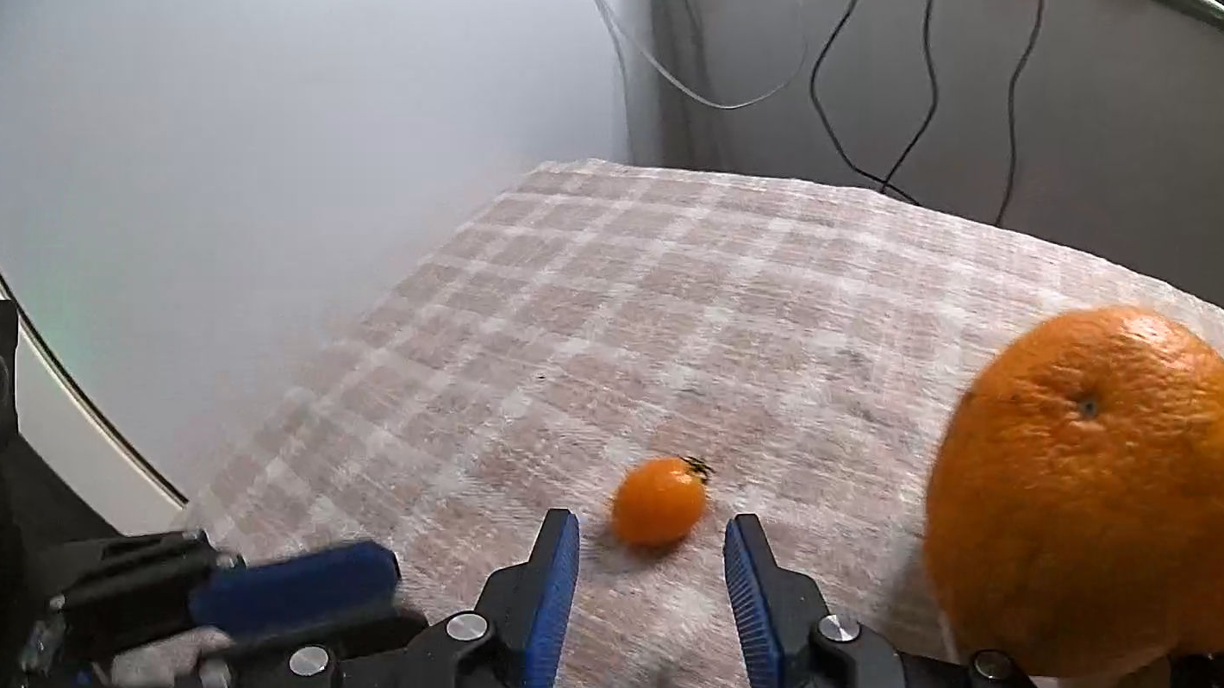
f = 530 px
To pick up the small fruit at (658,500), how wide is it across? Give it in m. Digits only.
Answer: 0.03
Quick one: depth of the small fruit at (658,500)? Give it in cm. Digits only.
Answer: 15
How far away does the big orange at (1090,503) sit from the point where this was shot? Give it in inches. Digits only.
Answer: 2
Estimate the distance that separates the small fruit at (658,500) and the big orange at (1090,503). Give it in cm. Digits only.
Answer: 11
